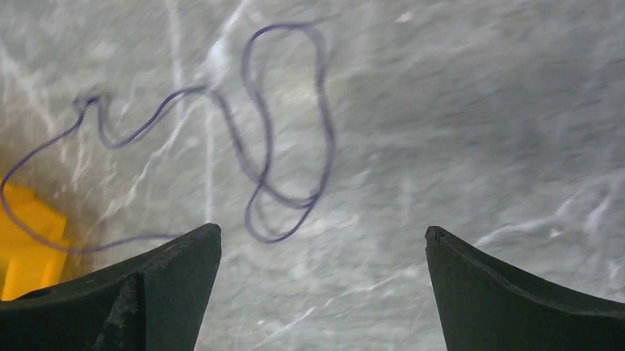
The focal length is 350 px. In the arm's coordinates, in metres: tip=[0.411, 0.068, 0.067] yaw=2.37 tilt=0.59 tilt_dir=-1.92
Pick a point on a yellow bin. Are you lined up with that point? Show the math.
Yellow bin: pixel (25, 265)
Going straight down, the gripper lands at: (352, 187)
Gap right in the picture ≈ -0.207 m
Gap up in the picture ≈ -0.055 m
Picture right, in the arm's axes = (cos(yaw), sin(yaw)) = (cos(2.37), sin(2.37)) = (-0.717, 0.697)
Picture up, in the arm's axes = (-sin(yaw), cos(yaw)) = (-0.697, -0.717)
Move = gap right × picture right + gap up × picture up = -0.207 × (-0.717, 0.697) + (-0.055) × (-0.697, -0.717) = (0.187, -0.105) m
Goal = tip + move = (0.411, 0.068) + (0.187, -0.105) = (0.598, -0.037) m
Distance to move = √(0.187² + (-0.105)²) = 0.214 m
Lined up (within 0.02 m)? 0.214 ≥ 0.02, so no
